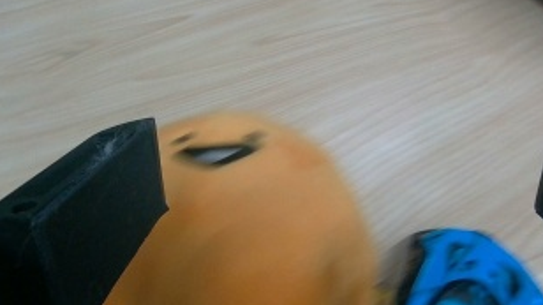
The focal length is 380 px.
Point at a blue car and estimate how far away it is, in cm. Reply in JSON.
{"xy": [468, 291], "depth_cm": 18.2}
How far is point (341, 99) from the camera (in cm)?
27.8
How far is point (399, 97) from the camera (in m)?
0.284
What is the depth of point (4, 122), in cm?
24.4
